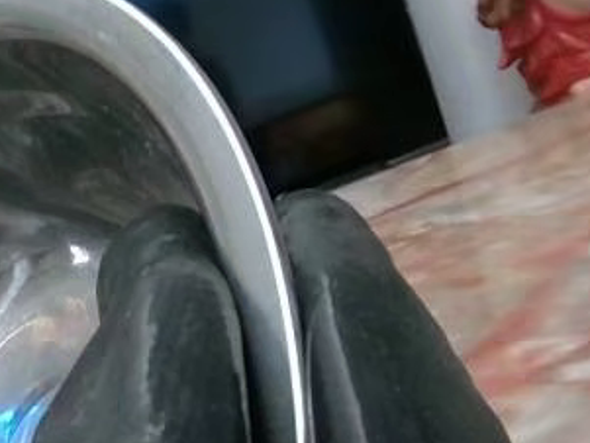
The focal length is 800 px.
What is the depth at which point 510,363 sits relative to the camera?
1.386 feet

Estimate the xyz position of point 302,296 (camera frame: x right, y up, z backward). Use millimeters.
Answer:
(1, -7, -71)

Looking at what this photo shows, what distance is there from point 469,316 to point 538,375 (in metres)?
0.091

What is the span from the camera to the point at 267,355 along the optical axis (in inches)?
2.61

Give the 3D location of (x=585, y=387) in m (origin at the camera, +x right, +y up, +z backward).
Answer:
(0.135, -0.078, -0.382)

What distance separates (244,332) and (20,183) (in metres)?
0.090

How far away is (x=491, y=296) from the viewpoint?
507 millimetres

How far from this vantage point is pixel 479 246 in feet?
1.951

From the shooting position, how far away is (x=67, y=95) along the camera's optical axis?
12.0cm

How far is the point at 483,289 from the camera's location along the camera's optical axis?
1.714ft

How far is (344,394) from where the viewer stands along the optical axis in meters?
0.060

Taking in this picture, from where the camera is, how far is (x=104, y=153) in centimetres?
12.8

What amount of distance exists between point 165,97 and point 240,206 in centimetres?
1.9

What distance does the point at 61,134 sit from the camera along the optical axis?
5.17 inches

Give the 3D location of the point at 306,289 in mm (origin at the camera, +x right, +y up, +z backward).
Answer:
(1, -6, -71)

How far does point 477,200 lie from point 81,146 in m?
0.591

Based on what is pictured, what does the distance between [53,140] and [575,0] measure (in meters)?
1.209
